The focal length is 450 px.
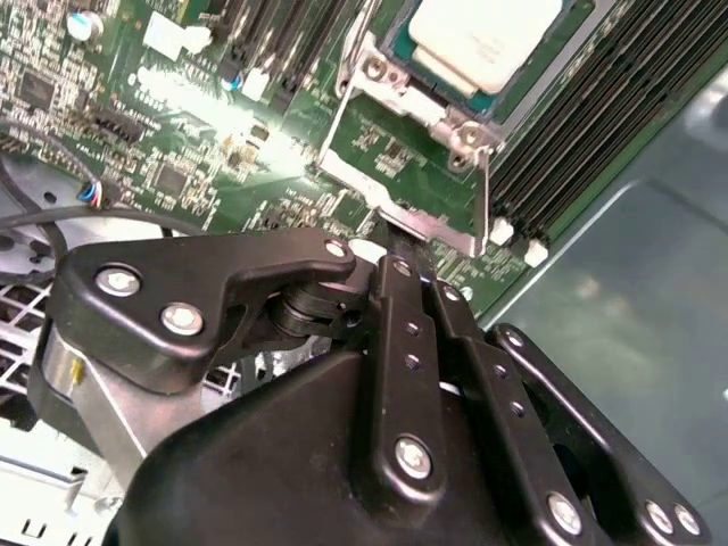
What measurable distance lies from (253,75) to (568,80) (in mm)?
120

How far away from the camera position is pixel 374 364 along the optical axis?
80 mm

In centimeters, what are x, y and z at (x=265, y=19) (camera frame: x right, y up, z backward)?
(-3.4, 9.0, -16.0)

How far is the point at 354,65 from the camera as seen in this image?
16.8cm

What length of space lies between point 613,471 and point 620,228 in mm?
125

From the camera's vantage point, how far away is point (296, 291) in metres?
0.110

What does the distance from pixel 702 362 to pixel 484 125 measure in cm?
11.1

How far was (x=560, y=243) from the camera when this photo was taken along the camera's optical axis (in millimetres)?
209

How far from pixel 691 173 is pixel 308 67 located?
0.487 ft

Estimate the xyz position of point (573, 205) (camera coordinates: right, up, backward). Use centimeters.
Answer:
(9.5, 2.9, -20.1)

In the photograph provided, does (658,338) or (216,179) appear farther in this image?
(216,179)

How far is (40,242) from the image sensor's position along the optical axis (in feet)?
0.746

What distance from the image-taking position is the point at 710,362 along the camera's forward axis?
0.130 metres

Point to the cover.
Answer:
(393, 208)

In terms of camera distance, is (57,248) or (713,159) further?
(57,248)

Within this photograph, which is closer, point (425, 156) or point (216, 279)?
point (216, 279)

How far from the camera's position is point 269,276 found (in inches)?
3.74

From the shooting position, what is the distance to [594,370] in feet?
0.538
